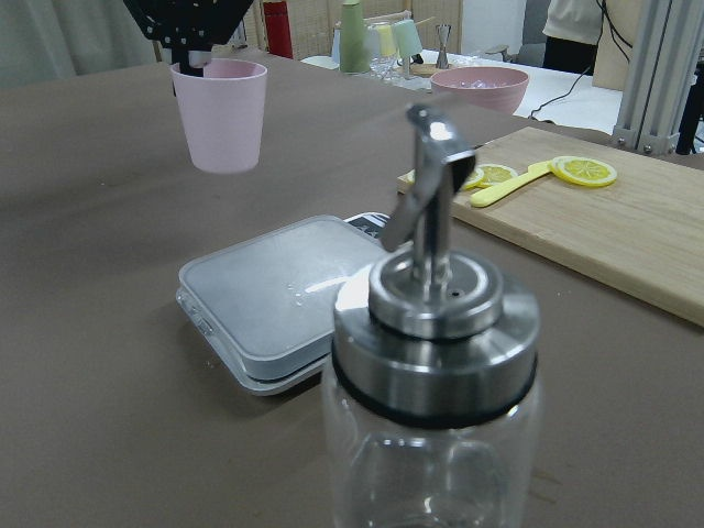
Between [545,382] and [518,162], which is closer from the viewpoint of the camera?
[545,382]

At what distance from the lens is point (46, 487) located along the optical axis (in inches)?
10.90

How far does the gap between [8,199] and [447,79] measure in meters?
0.842

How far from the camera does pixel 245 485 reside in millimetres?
271

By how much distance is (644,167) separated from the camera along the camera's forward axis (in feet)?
1.788

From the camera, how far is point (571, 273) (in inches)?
16.47

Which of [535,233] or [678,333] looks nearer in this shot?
[678,333]

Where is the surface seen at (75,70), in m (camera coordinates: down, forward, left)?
(-0.647, 1.713, 0.939)

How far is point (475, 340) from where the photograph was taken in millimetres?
117

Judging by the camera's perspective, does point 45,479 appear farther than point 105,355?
No

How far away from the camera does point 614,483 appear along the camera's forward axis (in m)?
0.259

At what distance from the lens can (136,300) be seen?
16.65 inches

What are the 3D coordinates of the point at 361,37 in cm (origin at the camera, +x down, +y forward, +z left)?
(-49.8, 112.8, -1.8)

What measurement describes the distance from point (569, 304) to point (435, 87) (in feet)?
2.407

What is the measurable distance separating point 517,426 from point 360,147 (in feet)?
1.994

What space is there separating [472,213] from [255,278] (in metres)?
0.229

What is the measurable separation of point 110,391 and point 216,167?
0.217 m

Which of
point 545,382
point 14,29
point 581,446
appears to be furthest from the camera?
point 14,29

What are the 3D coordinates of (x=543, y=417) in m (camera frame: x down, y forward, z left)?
(0.091, 0.297, -0.111)

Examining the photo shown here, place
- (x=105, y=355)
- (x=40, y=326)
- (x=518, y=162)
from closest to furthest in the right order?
(x=105, y=355) → (x=40, y=326) → (x=518, y=162)

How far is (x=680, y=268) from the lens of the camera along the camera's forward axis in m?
0.385

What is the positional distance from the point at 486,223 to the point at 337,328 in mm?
379

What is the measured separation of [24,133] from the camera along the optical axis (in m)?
0.862
